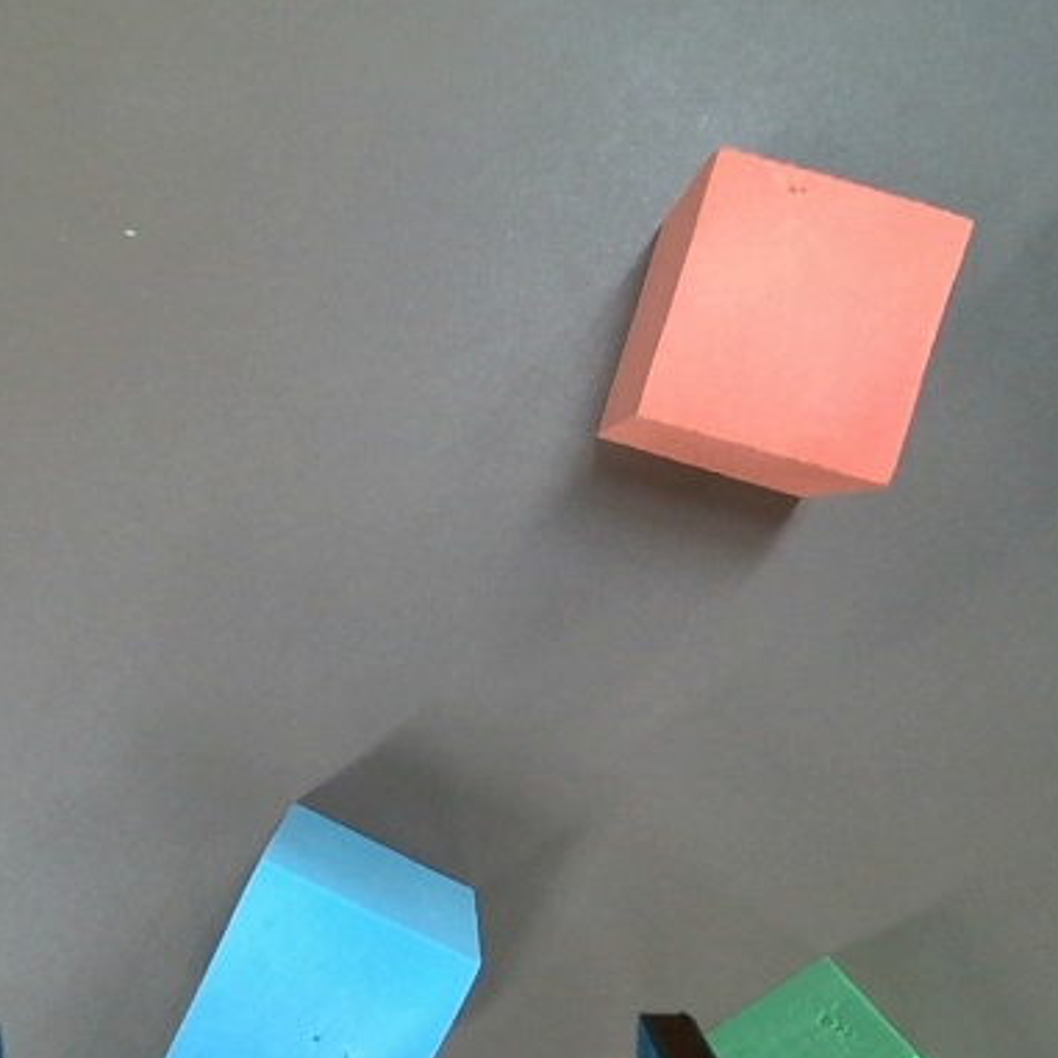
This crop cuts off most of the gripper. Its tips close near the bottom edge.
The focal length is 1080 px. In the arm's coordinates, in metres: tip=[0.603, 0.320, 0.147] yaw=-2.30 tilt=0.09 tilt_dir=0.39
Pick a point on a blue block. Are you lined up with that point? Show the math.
Blue block: pixel (345, 962)
Going straight down, the gripper lands at: (390, 811)
Error right in the picture: about -0.007 m
Error up in the picture: about -0.022 m
Picture right, in the arm's axes = (cos(yaw), sin(yaw)) = (cos(-2.30), sin(-2.30)) = (-0.666, -0.746)
Picture up, in the arm's axes = (-sin(yaw), cos(yaw)) = (0.746, -0.666)
Move = error right * picture right + error up * picture up = -0.007 * (-0.666, -0.746) + (-0.022) * (0.746, -0.666) = (-0.012, 0.020) m
Target = tip + move = (0.603, 0.320) + (-0.012, 0.020) = (0.591, 0.340) m
Distance to move = sqrt((-0.012)^2 + 0.020^2) = 0.023 m
Lined up (within 0.02 m)? 0.023 >= 0.02, so no
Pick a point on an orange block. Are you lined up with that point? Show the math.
Orange block: pixel (795, 292)
Going straight down, the gripper lands at: (390, 811)
Error right in the picture: about 0.096 m
Error up in the picture: about 0.131 m
Picture right, in the arm's axes = (cos(yaw), sin(yaw)) = (cos(-2.30), sin(-2.30)) = (-0.666, -0.746)
Picture up, in the arm's axes = (-sin(yaw), cos(yaw)) = (0.746, -0.666)
Move = error right * picture right + error up * picture up = 0.096 * (-0.666, -0.746) + 0.131 * (0.746, -0.666) = (0.034, -0.159) m
Target = tip + move = (0.603, 0.320) + (0.034, -0.159) = (0.637, 0.161) m
Distance to move = sqrt(0.034^2 + (-0.159)^2) = 0.163 m
Lined up (within 0.02 m)? 0.163 >= 0.02, so no
